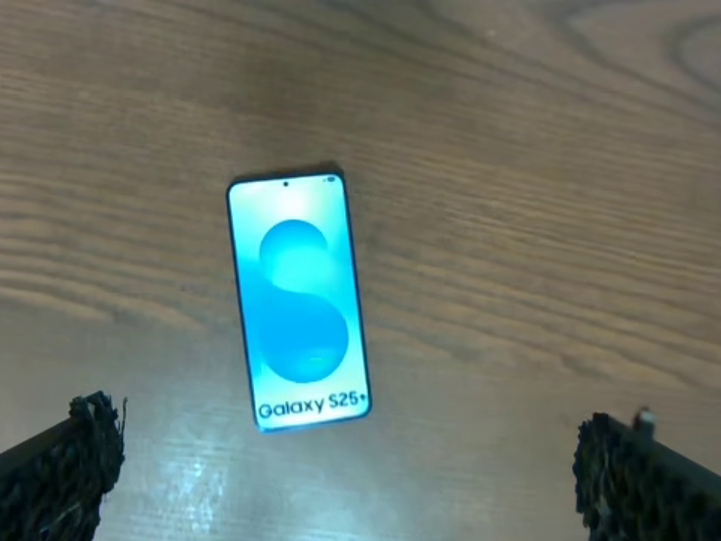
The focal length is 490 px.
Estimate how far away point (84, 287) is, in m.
0.299
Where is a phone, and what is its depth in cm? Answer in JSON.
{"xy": [295, 269], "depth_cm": 30.7}
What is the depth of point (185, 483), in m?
0.306
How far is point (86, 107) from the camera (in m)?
0.300
